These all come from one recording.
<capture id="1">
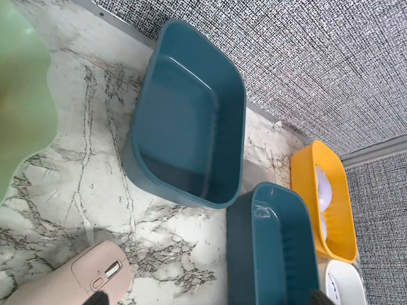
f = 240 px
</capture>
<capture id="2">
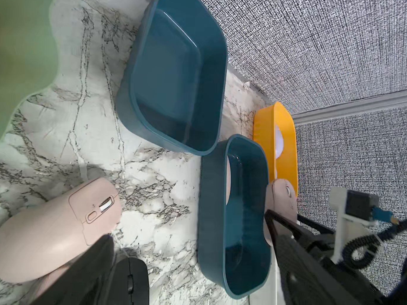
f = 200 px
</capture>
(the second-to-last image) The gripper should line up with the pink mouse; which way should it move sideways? Left
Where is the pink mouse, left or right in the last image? Left
